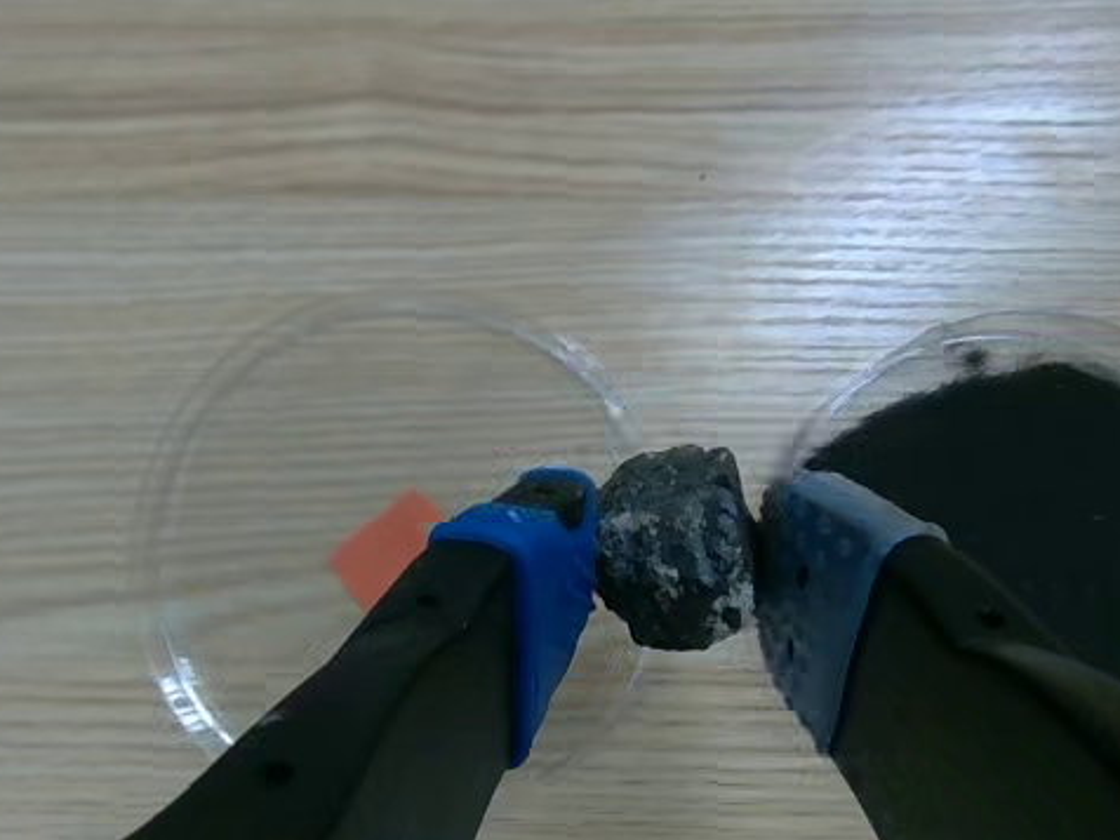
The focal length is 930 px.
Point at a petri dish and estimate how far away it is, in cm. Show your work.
Pixel: (349, 408)
Endpoints: (145, 606), (535, 329)
Size in the image = √((535 − 145)² + (606 − 329)²) = 478 px
Physical size ≈ 8.8 cm
Depth = focal length × physical size ÷ size in the image = 930 × 8.8 ÷ 478 = 17.1 cm
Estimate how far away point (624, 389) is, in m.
0.173
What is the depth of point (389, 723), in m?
0.081
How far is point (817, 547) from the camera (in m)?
0.120
